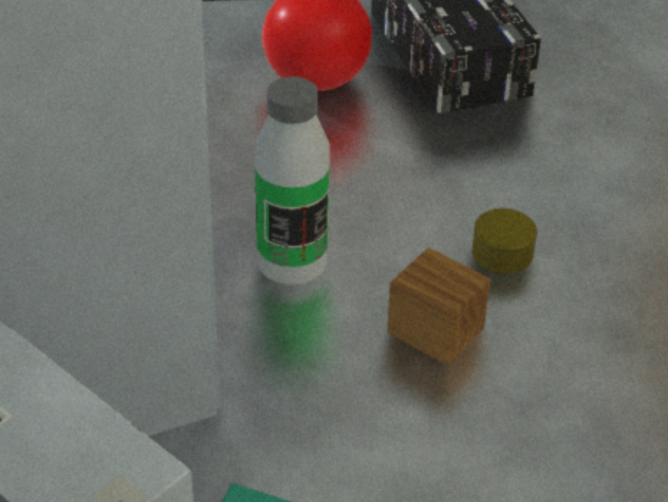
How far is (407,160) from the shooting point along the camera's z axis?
978mm

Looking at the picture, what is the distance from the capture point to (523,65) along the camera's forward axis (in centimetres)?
101.5

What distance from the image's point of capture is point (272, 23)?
100.1 centimetres

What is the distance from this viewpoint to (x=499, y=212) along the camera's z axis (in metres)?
0.901

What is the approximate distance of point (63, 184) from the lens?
2.118 feet

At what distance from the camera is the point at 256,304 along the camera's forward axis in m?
0.865

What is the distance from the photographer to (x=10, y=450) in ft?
1.684

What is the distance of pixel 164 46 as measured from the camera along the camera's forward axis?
61.9 cm

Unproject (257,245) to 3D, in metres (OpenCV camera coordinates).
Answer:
(-0.049, -0.004, 0.878)

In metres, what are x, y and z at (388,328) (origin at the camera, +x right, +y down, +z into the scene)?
(0.034, 0.048, 0.846)

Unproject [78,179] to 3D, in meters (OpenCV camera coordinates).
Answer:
(-0.121, -0.034, 0.647)

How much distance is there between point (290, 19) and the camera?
0.990m

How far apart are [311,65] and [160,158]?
35.3 centimetres
